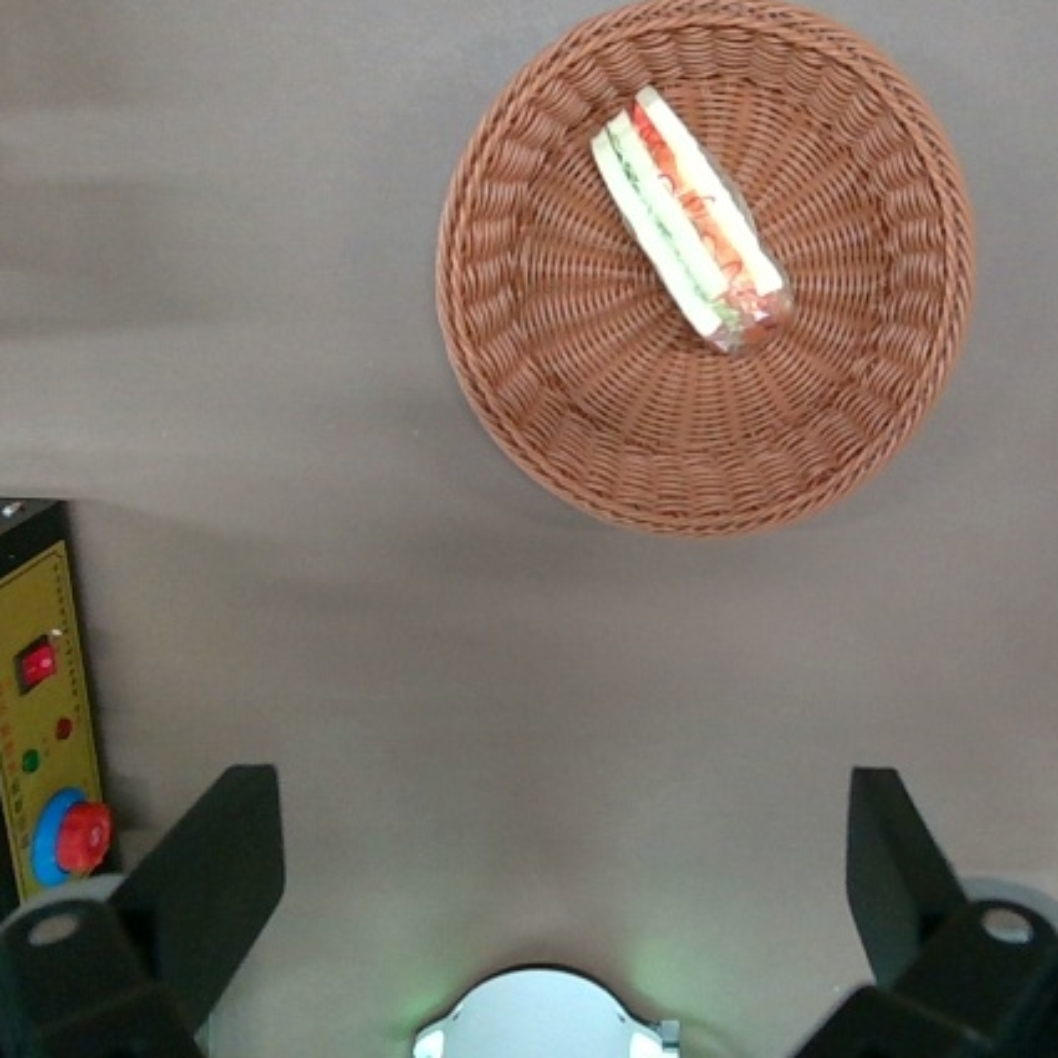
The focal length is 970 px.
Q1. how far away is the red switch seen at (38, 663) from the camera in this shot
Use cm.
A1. 58.5 cm

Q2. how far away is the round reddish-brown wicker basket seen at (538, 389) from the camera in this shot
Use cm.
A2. 57.8 cm

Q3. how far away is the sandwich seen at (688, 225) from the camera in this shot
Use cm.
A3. 47.3 cm

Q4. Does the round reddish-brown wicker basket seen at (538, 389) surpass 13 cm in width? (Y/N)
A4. Y

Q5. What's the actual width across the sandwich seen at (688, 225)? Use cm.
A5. 5.1 cm

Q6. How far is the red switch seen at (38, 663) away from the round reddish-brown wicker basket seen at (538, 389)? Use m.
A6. 0.348 m

